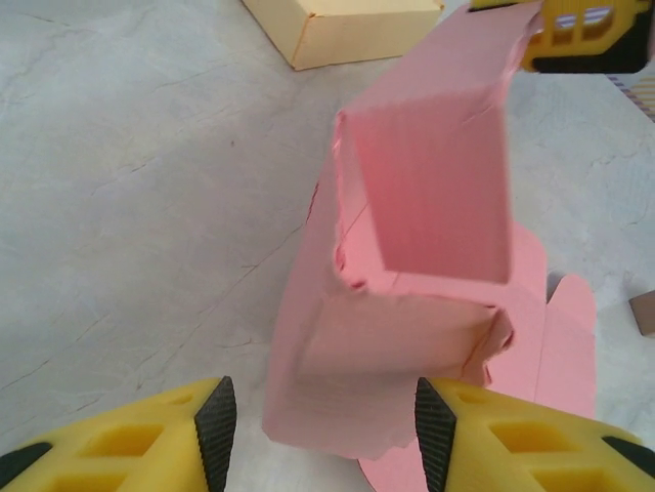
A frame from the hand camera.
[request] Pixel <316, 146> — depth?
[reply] 26.5 cm
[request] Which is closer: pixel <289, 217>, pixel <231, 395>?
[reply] Pixel <231, 395>
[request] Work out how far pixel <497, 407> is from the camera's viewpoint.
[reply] 7.3 cm
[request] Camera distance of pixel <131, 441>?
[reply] 7.1 cm
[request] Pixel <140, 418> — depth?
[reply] 7.0 cm
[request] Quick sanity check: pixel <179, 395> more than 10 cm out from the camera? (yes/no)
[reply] No
